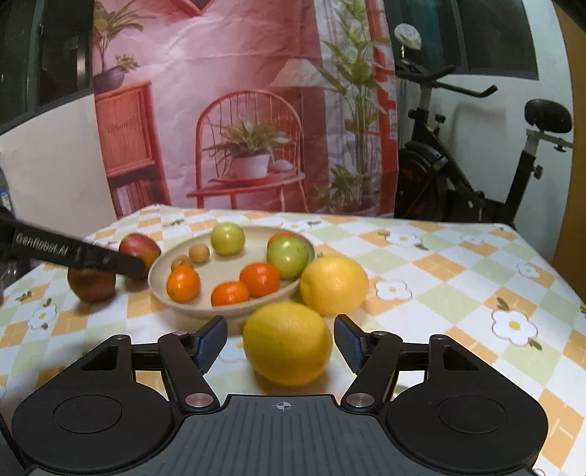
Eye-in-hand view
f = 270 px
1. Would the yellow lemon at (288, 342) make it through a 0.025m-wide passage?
No.
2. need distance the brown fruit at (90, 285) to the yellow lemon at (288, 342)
~0.256m.
